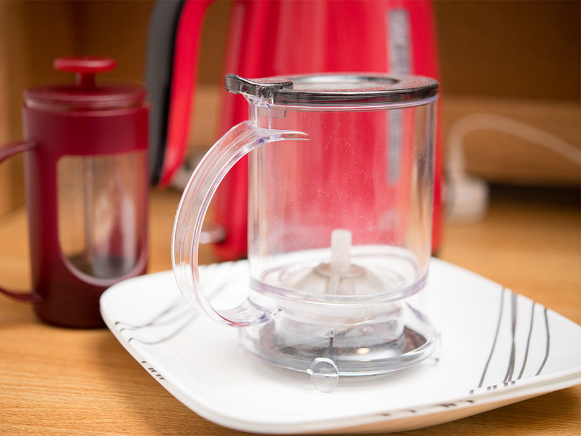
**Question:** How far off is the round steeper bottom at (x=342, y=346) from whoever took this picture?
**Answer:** 23 inches.

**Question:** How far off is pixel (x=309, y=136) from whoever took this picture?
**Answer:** 23 inches.

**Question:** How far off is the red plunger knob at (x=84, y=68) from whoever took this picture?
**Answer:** 26 inches.

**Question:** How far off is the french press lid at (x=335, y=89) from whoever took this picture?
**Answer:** 22 inches.

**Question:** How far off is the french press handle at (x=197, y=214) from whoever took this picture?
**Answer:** 22 inches.

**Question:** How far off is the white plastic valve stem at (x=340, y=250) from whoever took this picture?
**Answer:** 23 inches.

